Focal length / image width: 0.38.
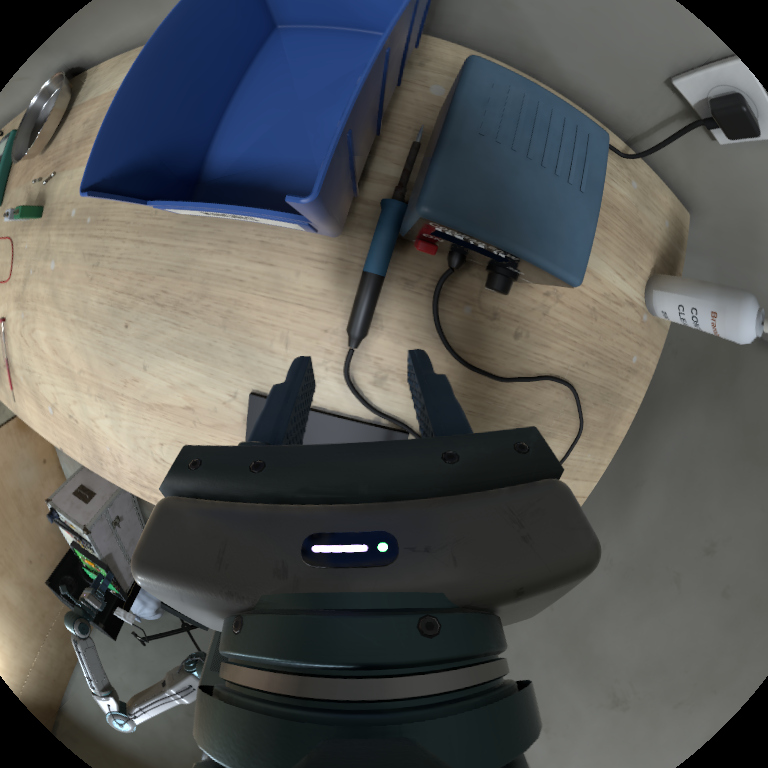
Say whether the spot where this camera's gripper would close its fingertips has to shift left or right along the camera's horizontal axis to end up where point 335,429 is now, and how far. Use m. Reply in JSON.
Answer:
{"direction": "left", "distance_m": 0.030}

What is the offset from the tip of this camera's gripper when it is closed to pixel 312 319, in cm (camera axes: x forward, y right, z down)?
(6.4, -4.5, -4.3)

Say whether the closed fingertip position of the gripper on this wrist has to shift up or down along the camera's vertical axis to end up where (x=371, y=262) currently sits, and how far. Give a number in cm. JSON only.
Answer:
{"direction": "up", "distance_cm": 7.9}

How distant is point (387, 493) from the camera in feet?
0.205

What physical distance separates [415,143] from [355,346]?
17.2 centimetres

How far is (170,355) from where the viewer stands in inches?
8.99

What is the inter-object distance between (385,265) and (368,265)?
1.2 cm

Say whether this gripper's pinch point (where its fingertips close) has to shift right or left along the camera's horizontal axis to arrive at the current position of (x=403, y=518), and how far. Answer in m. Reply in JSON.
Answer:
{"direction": "right", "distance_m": 0.017}

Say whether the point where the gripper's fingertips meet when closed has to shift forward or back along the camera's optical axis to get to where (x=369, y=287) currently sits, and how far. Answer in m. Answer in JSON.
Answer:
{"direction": "forward", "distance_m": 0.042}

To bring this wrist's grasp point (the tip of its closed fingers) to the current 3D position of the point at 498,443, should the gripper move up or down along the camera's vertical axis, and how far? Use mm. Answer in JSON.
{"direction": "down", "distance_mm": 25}

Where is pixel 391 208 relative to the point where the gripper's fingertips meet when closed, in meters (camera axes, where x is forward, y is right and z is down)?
(0.021, 0.019, -0.118)

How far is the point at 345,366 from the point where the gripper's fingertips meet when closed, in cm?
7.2

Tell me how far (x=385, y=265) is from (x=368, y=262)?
13 millimetres

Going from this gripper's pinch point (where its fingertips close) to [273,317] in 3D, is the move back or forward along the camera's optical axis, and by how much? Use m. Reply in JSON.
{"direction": "forward", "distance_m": 0.061}

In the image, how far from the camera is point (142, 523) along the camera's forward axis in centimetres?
142.7

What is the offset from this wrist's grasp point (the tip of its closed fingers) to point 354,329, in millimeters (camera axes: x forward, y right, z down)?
(52, -9, -32)

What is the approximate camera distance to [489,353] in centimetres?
24.6

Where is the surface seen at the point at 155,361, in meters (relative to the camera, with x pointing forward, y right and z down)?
(0.229, -0.230, -0.023)

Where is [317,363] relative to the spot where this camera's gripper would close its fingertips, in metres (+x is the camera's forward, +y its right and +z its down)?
(0.078, -0.043, -0.008)

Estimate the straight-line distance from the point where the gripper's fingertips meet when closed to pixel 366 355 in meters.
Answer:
0.079
